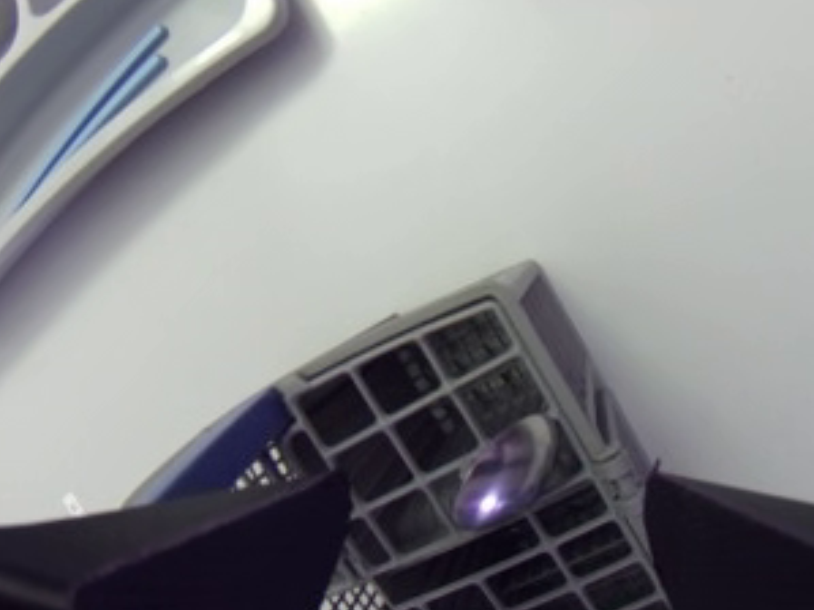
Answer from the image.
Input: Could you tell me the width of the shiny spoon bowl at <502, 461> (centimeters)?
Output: About 1.7cm
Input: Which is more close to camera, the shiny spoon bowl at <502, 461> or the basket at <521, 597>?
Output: The shiny spoon bowl
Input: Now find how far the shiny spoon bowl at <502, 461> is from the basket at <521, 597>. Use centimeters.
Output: About 5.2cm
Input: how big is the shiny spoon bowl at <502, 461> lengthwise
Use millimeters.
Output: About 30mm
